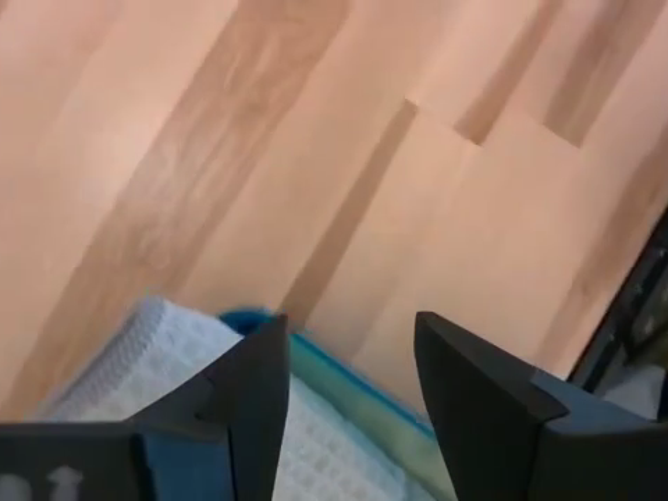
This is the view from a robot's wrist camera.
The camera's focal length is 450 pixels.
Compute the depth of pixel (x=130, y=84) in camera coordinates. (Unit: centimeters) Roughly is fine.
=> Approximately 20 cm.
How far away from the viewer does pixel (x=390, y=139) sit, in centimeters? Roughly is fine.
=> Approximately 22 cm.
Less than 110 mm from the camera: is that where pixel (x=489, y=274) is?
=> No.
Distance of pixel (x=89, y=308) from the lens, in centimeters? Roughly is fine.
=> Approximately 20 cm.
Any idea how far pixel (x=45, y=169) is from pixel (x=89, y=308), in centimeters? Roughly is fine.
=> Approximately 7 cm.
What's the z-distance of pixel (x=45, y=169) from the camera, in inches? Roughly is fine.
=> Approximately 8 in.
